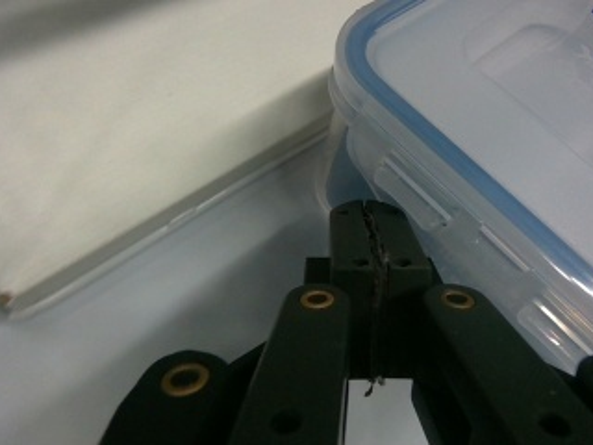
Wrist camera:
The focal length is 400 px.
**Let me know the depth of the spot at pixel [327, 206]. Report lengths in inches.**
About 5.9 inches.

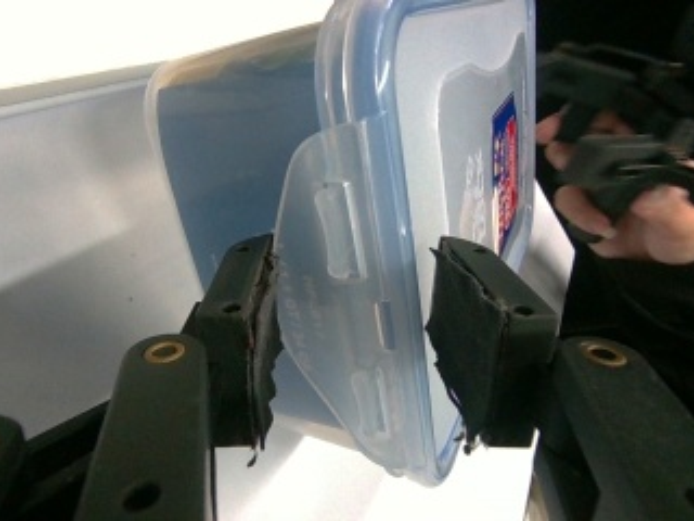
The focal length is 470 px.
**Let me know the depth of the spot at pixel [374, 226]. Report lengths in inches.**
About 3.6 inches.

